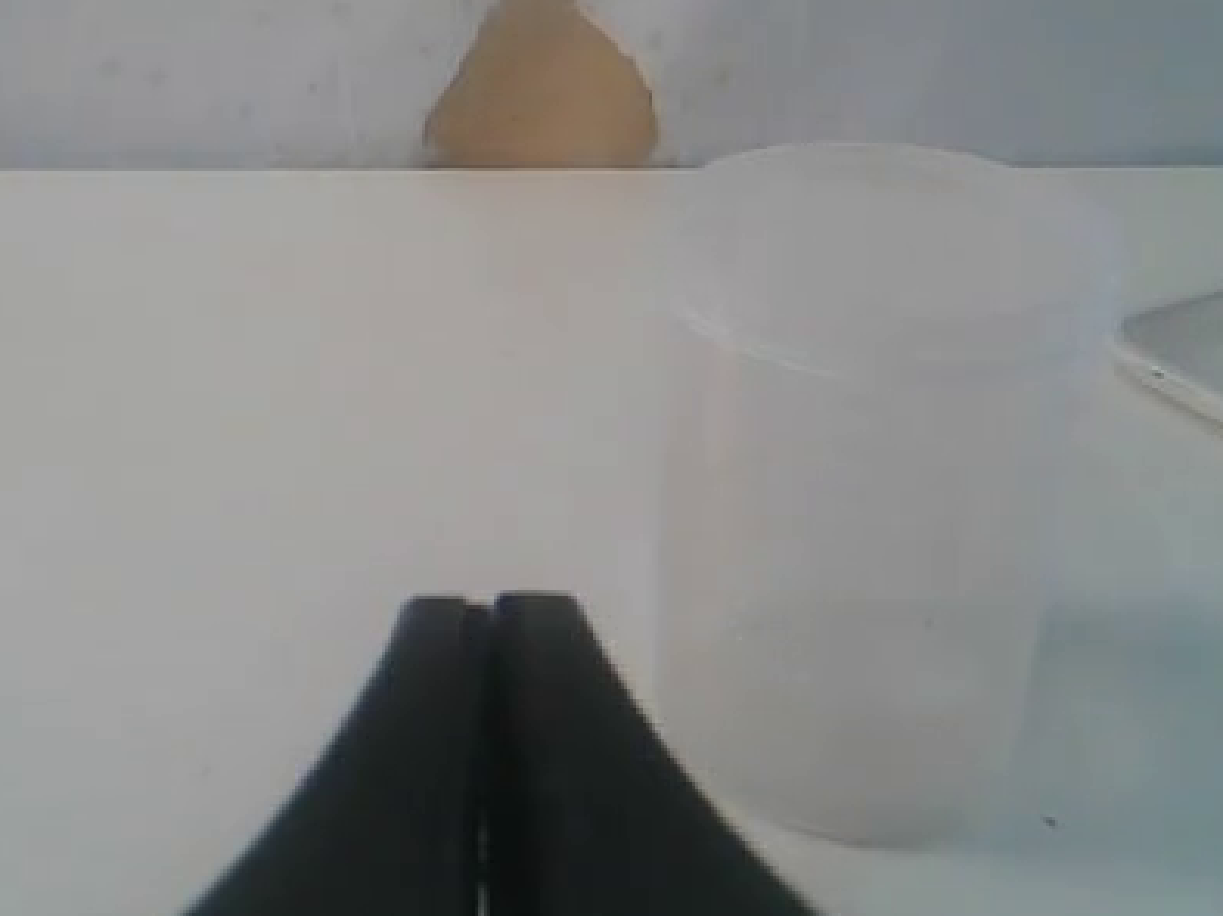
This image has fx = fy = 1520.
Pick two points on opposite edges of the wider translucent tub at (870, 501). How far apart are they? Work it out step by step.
True size ≈ 14.5 cm
Edges: (866, 843), (900, 145)
Size in the image = √((900 - 866)² + (843 - 145)²) = 699 px
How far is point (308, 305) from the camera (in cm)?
52.9
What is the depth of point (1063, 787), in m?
0.333
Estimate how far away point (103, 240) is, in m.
0.577
